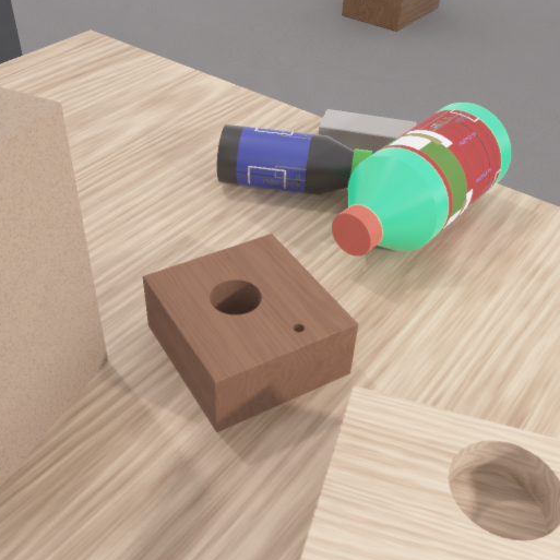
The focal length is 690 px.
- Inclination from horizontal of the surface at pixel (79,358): 90°
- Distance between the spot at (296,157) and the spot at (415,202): 11 cm
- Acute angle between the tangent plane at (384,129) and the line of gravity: 90°
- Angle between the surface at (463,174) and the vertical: 34°
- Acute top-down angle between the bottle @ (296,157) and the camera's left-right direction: 10°
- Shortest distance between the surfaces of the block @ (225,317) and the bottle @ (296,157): 9 cm
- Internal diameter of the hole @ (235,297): 3 cm
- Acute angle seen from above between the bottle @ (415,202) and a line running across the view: 50°
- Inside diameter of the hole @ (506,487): 5 cm
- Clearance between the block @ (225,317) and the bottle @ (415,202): 4 cm
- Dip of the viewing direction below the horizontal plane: 41°
